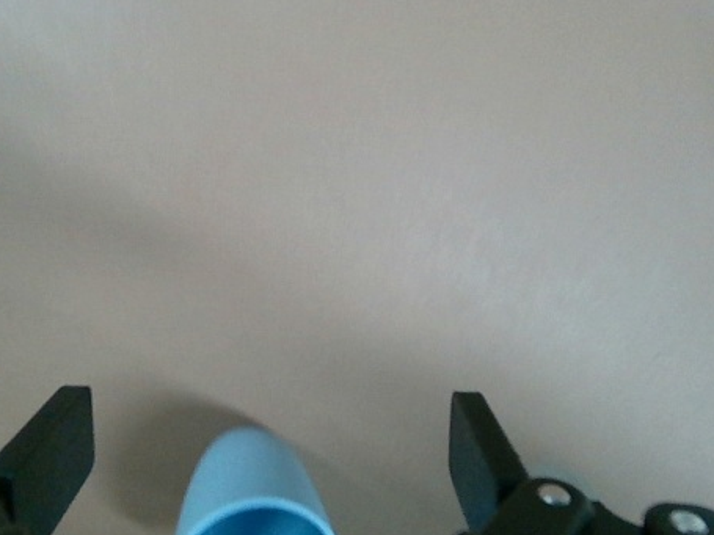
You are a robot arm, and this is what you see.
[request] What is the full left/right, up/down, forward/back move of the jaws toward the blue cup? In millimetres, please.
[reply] left by 22 mm / down by 132 mm / forward by 155 mm
